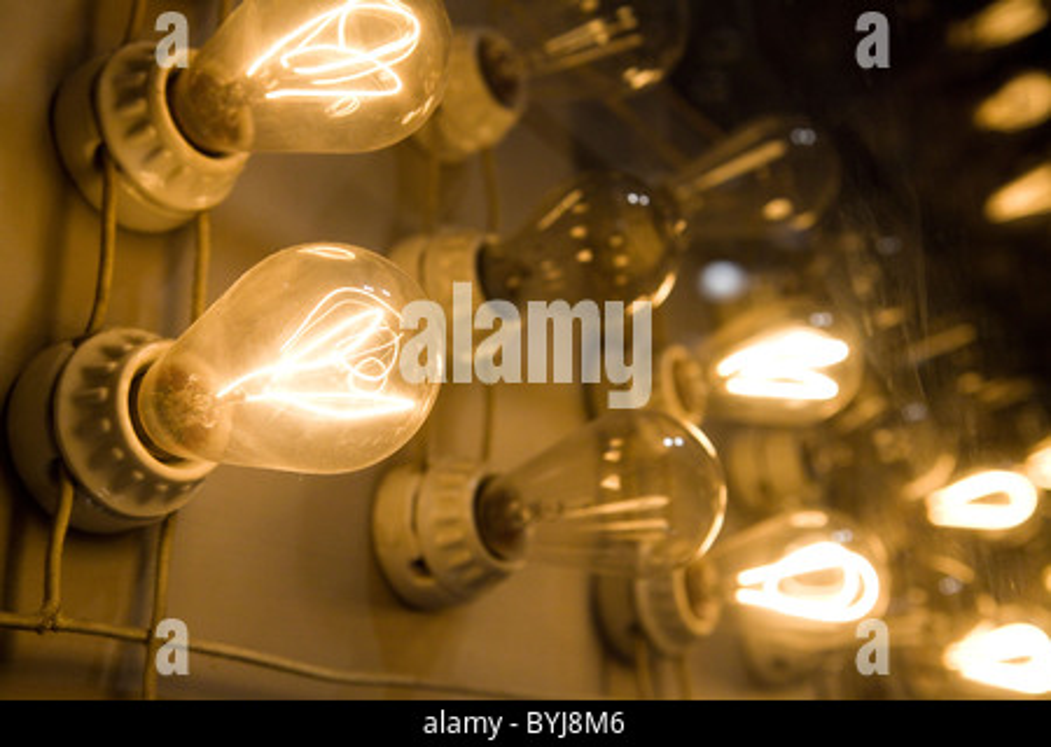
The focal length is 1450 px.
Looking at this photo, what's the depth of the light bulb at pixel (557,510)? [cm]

52.5

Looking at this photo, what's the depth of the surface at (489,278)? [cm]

55.2

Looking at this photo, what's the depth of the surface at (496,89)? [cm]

57.6

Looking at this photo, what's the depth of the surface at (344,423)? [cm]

40.1

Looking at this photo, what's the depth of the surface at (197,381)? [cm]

40.6

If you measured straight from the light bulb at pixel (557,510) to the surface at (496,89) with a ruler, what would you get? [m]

0.172

